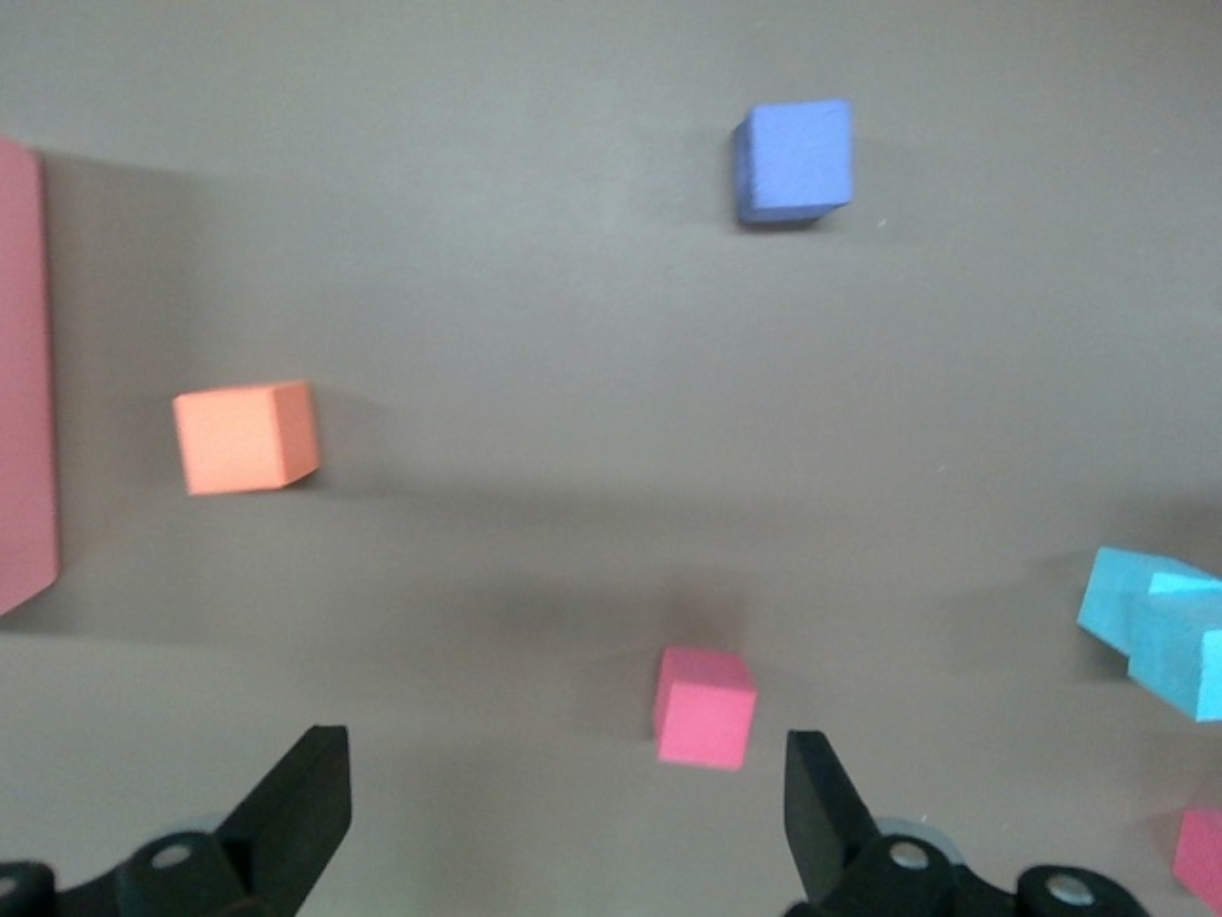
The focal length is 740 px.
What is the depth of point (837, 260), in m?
0.505
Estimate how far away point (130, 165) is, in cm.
48.3
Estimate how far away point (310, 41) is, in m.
0.471
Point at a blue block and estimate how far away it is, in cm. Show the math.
Position in the image: (791, 144)
Endpoints: (735, 163), (850, 159)
Size in pixels = √((850 - 735)² + (163 - 159)²) = 115 px
Actual size ≈ 7.0 cm
Depth = focal length · actual size / size in pixels = 740 · 7.0 / 115 = 45.0 cm
